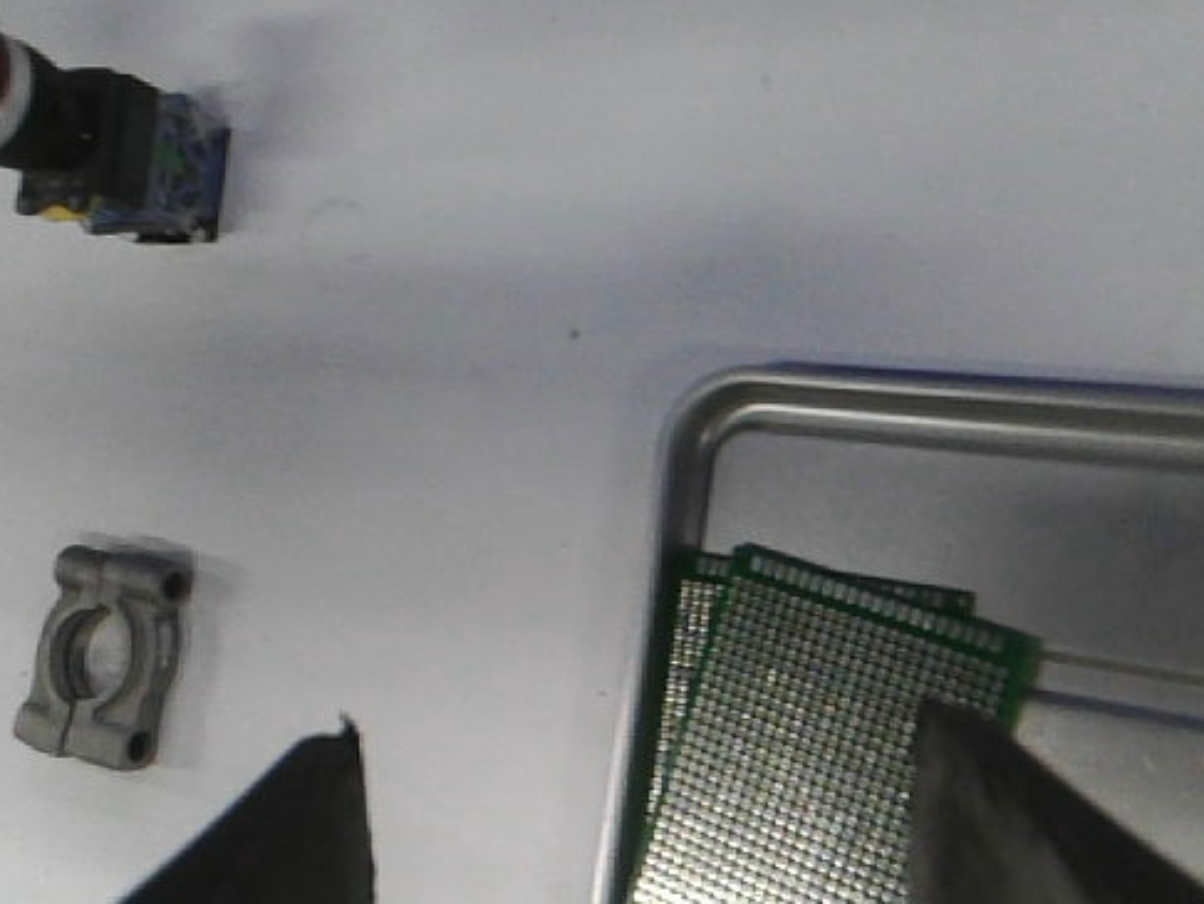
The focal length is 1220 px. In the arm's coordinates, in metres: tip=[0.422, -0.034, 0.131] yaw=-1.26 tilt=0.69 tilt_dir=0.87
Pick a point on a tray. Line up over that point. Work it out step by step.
Tray: at (1202, 551)
Spot straight below the gripper: (912, 771)
Gap right in the picture ~ 0.053 m
Gap up in the picture ~ 0.037 m
Picture right, in the arm's axes = (cos(yaw), sin(yaw)) = (cos(-1.26), sin(-1.26)) = (0.306, -0.952)
Picture up, in the arm's axes = (-sin(yaw), cos(yaw)) = (0.952, 0.306)
Move = gap right * picture right + gap up * picture up = 0.053 * (0.306, -0.952) + 0.037 * (0.952, 0.306) = (0.051, -0.039) m
Target = tip + move = (0.422, -0.034) + (0.051, -0.039) = (0.473, -0.073) m
Length of the move = sqrt(0.051**2 + (-0.039)**2) = 0.064 m
Lined up to begin with (within 0.02 m)? 0.064 >= 0.02, so no
